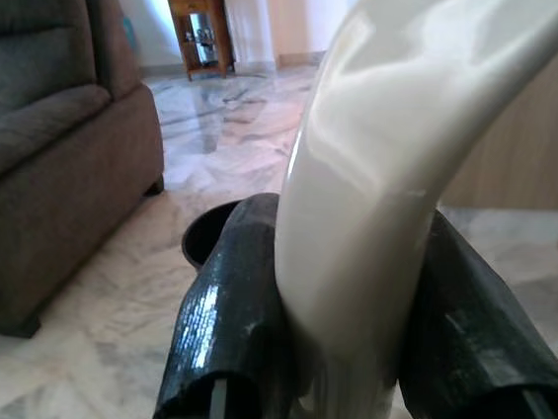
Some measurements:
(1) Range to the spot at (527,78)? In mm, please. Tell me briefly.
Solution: 78 mm from the camera.
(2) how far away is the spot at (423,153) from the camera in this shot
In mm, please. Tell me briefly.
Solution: Roughly 84 mm.
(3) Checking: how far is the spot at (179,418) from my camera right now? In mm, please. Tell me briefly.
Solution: 90 mm.
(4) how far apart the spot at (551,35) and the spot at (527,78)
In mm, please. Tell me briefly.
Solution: Roughly 8 mm.
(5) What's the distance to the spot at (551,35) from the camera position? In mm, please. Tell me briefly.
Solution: That's 73 mm.
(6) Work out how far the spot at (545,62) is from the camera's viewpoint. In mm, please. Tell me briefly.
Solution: That's 77 mm.
